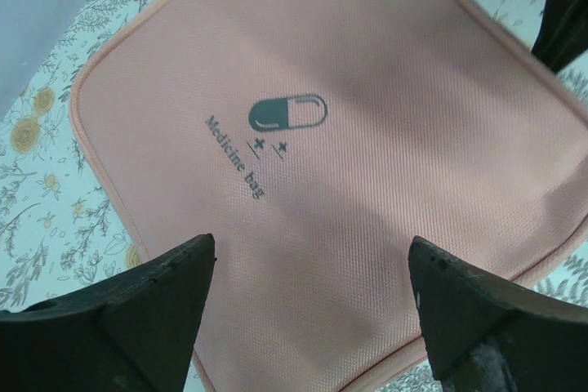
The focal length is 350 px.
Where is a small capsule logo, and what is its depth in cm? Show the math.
Location: (296, 112)
Endpoints: (249, 117), (326, 108)
Size in pixels = √((326 - 249)² + (117 - 108)²) = 78 px
Real size ≈ 4.1 cm
Depth = focal length · real size / size in pixels = 350 · 4.1 / 78 = 18.4 cm
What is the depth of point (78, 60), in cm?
35.7
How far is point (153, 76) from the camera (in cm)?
20.5
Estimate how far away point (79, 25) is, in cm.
36.2
